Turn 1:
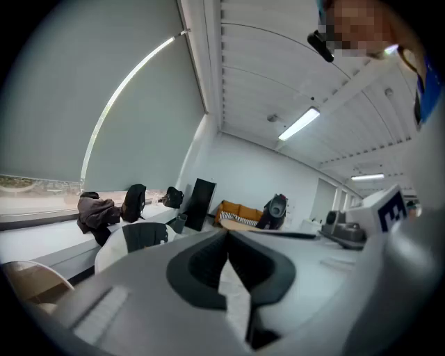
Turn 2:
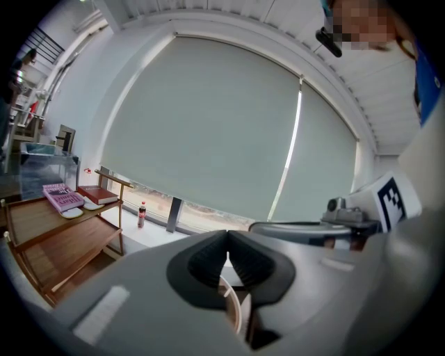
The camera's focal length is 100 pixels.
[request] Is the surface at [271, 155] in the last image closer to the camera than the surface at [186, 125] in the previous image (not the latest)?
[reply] Yes.
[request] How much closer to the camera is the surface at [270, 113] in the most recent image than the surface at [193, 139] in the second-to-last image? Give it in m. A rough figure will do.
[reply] 1.3
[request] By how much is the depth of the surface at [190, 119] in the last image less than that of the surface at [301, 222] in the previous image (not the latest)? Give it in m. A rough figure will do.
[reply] 2.4
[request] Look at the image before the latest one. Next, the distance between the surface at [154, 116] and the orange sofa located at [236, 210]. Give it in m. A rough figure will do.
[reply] 2.9
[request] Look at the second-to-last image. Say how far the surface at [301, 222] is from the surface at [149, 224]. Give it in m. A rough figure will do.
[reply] 4.3
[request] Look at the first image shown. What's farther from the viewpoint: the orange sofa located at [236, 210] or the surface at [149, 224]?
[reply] orange sofa located at [236, 210]
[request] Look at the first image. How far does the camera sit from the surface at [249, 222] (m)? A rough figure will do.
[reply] 2.6
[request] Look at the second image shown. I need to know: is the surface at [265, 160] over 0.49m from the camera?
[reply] Yes.
